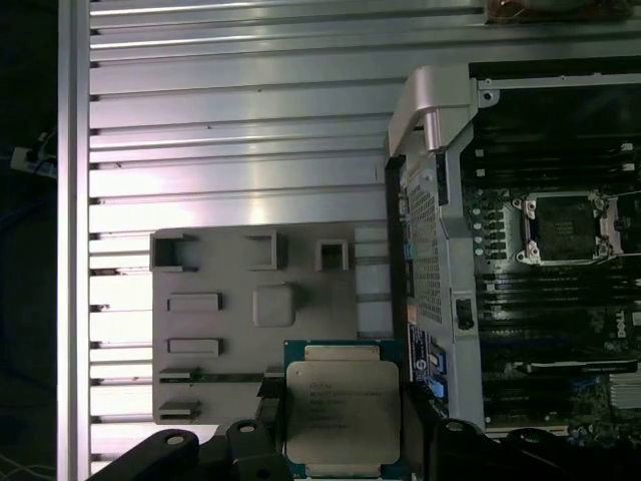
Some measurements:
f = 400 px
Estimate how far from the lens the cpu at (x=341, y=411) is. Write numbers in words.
fourteen centimetres

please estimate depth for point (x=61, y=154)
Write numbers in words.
forty-four centimetres

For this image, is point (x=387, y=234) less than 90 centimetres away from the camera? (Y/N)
Y

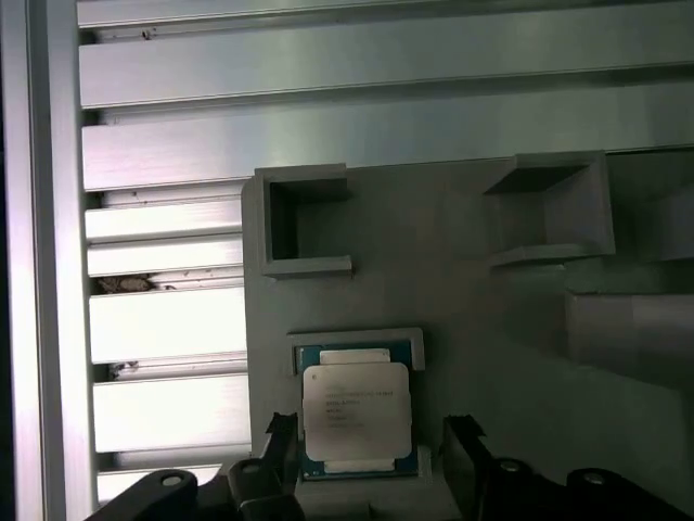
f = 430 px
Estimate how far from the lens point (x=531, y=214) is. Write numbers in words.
nineteen centimetres

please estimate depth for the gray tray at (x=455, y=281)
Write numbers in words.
nineteen centimetres

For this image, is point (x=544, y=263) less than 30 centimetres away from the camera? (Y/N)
Y

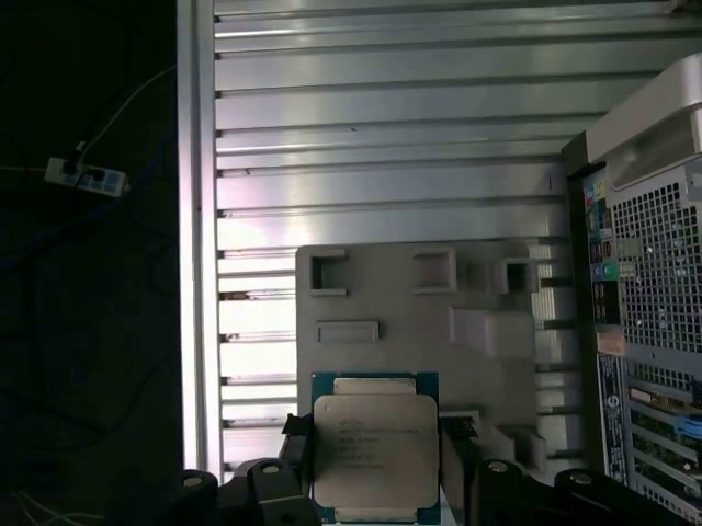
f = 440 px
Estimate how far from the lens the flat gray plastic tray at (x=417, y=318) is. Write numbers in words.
forty centimetres

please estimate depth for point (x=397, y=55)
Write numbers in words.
forty-three centimetres

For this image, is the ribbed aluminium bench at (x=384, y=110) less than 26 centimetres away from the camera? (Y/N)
N

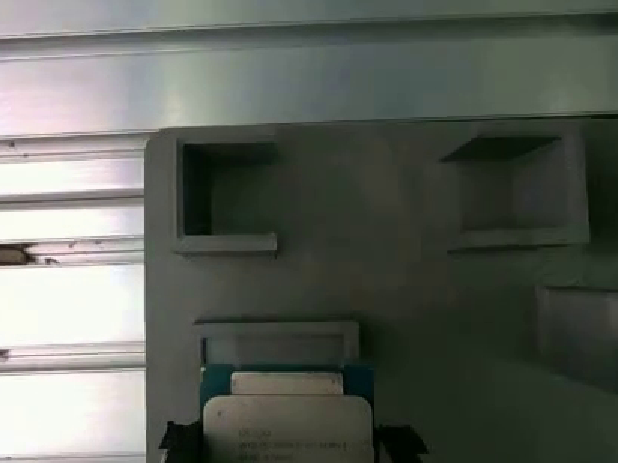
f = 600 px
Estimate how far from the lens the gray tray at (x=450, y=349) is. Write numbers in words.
twenty-two centimetres

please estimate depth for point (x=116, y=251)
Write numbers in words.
twenty-two centimetres

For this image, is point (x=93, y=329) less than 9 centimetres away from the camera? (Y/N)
N

